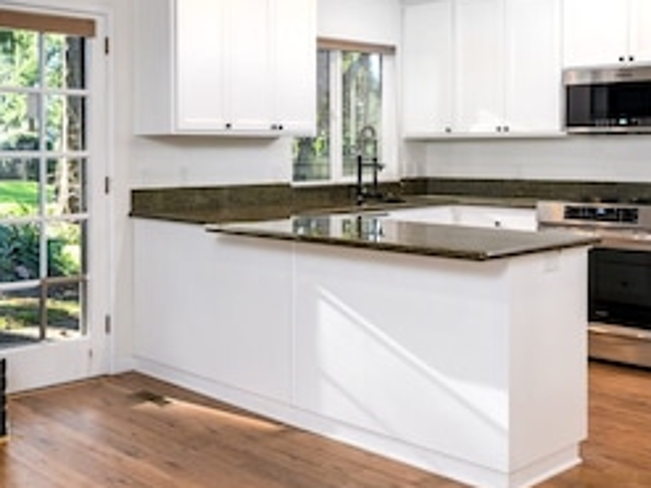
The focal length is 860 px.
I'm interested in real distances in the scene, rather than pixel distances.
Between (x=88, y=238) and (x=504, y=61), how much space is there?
3.24 meters

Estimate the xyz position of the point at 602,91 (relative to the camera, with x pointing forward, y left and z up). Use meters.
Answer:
(5.90, -1.69, 0.99)

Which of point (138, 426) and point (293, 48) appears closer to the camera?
point (138, 426)

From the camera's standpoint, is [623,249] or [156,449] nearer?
[156,449]

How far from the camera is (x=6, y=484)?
10.8ft

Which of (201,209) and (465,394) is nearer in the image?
(465,394)

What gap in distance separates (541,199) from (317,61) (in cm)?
182

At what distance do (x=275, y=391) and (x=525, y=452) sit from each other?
121 cm

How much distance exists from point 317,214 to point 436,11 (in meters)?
2.17

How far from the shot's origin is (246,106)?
5163mm

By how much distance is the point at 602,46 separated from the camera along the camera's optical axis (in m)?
5.91

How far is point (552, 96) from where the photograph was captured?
617 cm

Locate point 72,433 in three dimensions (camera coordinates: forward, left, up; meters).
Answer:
(3.90, 1.17, -0.88)

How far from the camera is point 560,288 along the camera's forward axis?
147 inches

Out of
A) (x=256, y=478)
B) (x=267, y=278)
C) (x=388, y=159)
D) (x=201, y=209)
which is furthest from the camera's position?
(x=388, y=159)

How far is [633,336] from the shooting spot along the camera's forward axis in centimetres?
566

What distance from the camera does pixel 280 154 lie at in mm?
5797

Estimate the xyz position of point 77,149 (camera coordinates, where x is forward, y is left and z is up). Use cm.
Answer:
(472, 141, 54)

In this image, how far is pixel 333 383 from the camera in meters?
4.03

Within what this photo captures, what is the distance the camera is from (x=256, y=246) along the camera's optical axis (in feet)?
14.3

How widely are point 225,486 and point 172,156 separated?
2.36 m

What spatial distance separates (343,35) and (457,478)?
144 inches

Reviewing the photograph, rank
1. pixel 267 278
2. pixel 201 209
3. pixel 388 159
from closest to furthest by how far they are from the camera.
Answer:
pixel 267 278
pixel 201 209
pixel 388 159
